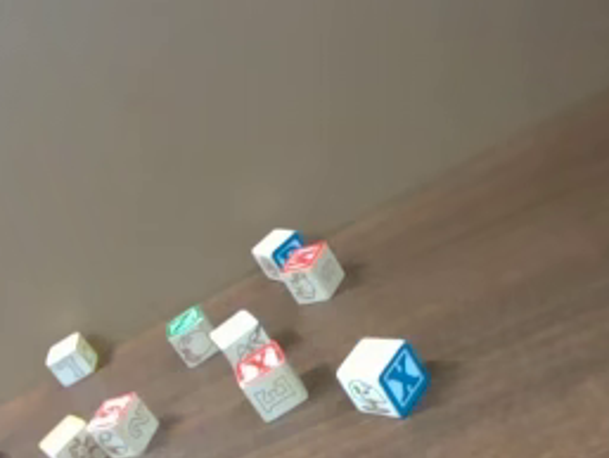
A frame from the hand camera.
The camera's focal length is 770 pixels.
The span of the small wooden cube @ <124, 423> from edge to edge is 4.2 centimeters.
